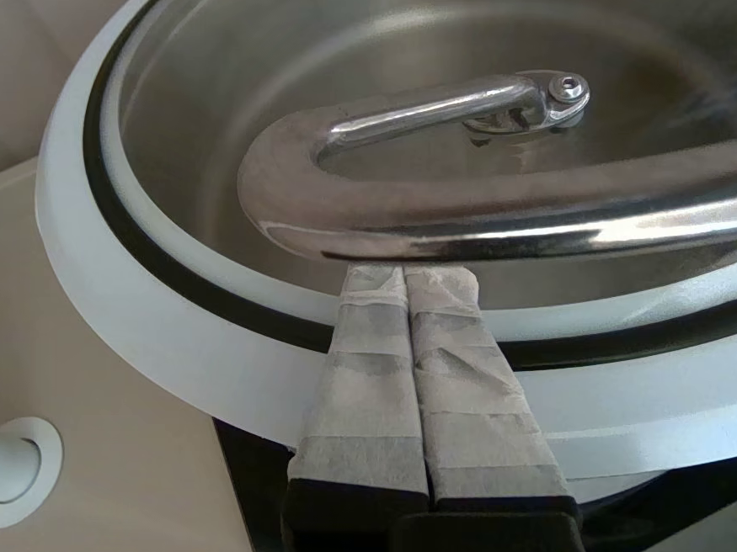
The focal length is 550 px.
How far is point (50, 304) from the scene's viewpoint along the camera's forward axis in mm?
343

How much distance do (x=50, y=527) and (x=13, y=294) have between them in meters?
0.159

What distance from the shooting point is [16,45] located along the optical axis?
335mm

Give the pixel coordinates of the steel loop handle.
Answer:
(454, 226)

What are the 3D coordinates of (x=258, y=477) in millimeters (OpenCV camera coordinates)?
(-54, 98, 265)

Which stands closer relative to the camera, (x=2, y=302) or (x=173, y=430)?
(x=173, y=430)

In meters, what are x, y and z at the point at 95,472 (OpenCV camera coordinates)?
(-0.143, 0.103, 0.280)

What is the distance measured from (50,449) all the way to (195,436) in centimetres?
8.3

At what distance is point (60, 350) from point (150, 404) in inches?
3.00

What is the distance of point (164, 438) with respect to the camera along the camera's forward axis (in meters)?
0.284

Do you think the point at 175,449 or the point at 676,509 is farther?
the point at 175,449

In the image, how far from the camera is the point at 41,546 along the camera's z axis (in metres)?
0.265

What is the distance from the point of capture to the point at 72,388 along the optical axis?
1.011 ft

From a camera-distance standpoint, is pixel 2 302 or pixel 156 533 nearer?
pixel 156 533

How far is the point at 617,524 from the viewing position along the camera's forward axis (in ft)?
0.760

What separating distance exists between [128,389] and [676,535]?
10.89 inches

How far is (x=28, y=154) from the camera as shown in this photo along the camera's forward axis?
392 millimetres

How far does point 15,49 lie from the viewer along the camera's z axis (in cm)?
33.6
